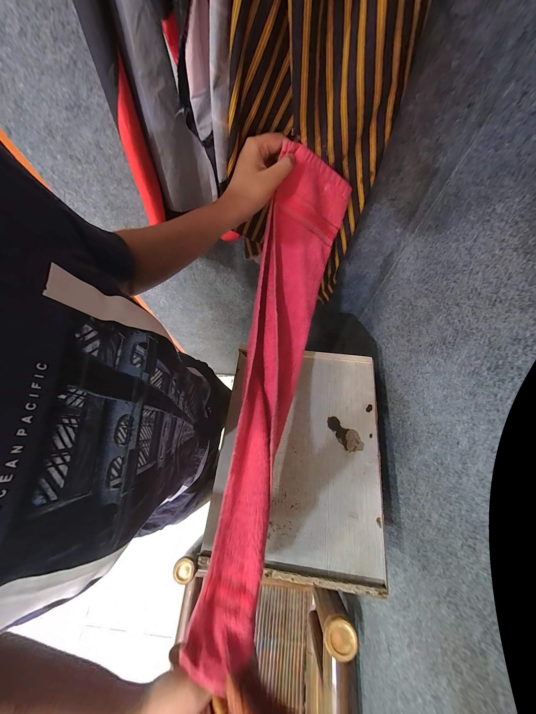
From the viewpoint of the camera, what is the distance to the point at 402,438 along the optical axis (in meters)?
0.42

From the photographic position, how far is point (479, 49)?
0.877 feet

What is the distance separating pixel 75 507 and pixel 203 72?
425mm

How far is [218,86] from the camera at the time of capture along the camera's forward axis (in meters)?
0.24

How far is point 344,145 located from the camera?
0.935ft

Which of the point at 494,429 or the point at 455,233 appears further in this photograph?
the point at 455,233

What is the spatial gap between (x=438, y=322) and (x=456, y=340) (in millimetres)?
47

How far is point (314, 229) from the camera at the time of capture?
33.4 centimetres

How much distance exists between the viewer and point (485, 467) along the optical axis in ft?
0.85

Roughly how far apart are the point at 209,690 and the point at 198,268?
0.71m

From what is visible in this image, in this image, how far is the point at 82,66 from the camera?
30.4cm

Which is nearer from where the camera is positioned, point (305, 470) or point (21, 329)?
point (21, 329)

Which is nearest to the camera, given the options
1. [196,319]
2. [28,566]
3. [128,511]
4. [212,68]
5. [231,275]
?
[28,566]

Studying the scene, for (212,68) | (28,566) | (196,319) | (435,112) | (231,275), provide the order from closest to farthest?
(28,566)
(212,68)
(435,112)
(231,275)
(196,319)

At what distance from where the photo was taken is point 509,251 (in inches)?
9.72

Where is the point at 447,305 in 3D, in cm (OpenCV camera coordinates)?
(26.0, -7.5, 33.3)

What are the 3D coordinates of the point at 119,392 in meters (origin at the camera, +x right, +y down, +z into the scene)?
(-0.128, 0.031, 0.197)

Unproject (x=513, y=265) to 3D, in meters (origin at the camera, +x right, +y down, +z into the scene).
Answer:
(0.259, -0.097, 0.242)

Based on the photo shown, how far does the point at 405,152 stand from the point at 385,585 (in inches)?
26.37

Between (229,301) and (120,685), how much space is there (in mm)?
738

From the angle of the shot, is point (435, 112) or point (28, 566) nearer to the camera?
point (28, 566)

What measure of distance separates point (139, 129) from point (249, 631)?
61.5 cm

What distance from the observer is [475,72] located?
282 mm
